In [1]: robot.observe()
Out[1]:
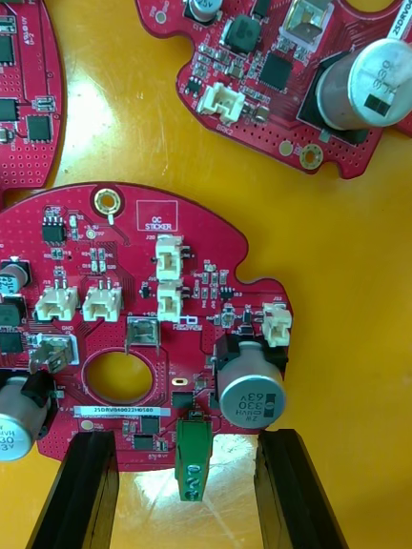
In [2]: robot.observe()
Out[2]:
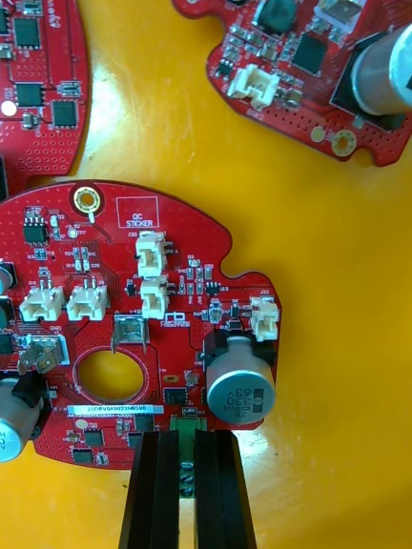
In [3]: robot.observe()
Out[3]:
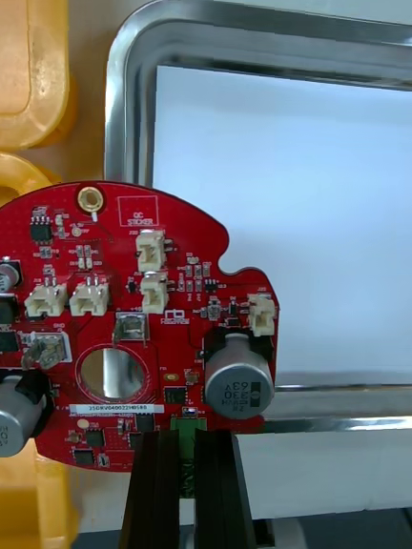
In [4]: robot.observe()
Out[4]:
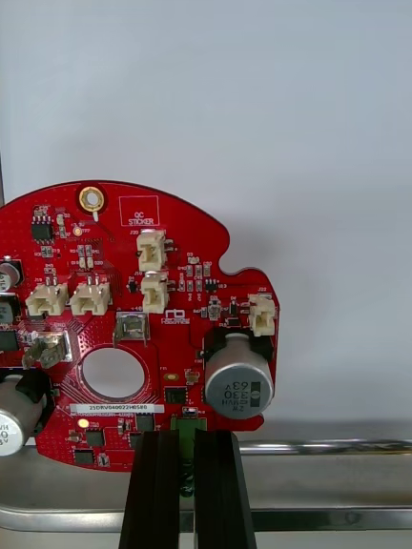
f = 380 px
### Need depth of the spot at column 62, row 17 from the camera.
Close to 119 millimetres.

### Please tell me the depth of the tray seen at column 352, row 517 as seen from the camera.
Depth: 151 millimetres.

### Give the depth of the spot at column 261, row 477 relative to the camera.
I'd say 158 millimetres.

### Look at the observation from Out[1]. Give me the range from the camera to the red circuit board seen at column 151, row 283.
Roughly 93 millimetres.

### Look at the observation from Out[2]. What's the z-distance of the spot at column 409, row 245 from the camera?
Maybe 103 millimetres.

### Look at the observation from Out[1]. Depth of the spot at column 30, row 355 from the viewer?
97 millimetres.

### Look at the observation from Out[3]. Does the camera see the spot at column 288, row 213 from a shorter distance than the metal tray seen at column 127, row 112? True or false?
False

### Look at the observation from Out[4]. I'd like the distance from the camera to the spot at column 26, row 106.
It's 126 millimetres away.

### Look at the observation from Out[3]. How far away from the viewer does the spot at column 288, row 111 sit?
Estimated at 234 millimetres.

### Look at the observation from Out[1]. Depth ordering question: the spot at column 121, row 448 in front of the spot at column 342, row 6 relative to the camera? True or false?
False

